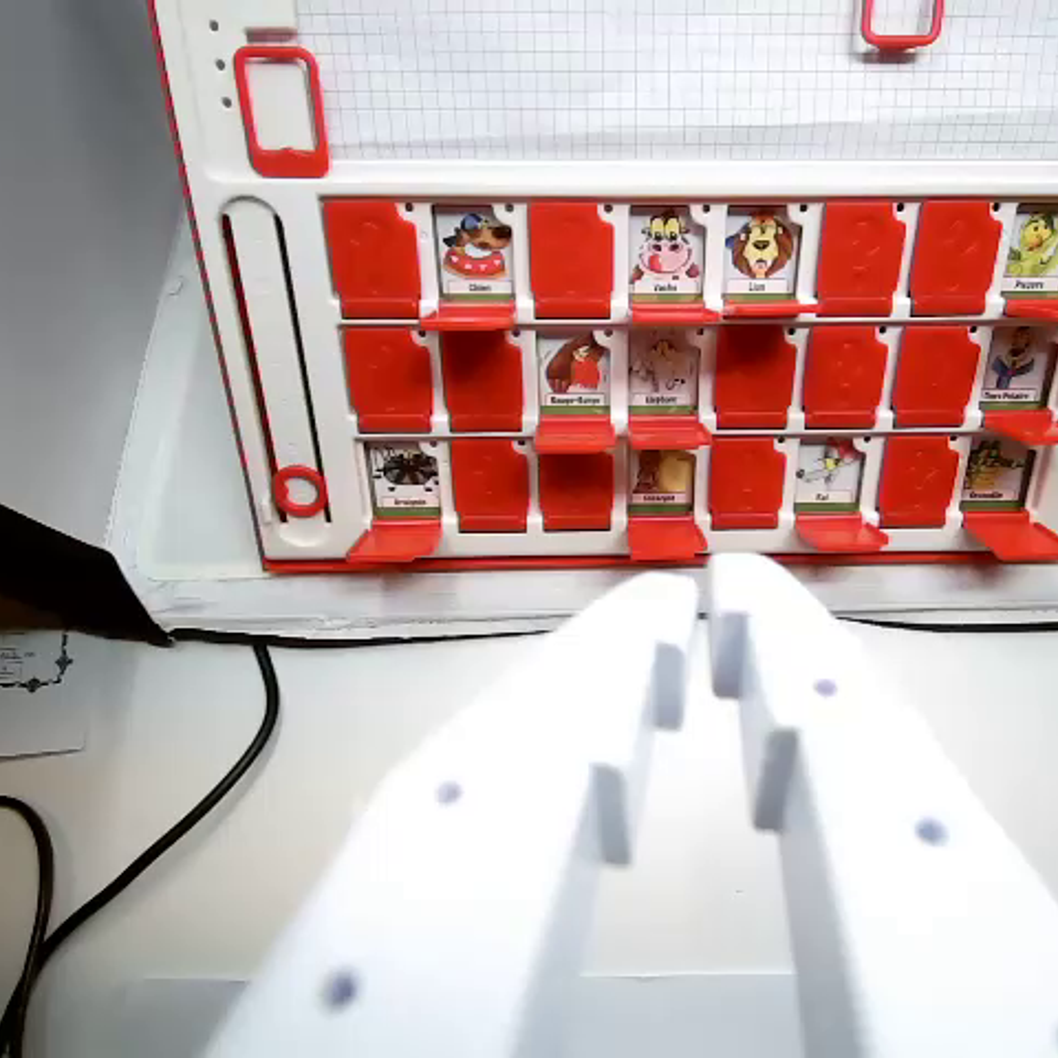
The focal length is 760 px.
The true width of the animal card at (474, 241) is 23 millimetres.
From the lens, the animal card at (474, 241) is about 253 millimetres away.
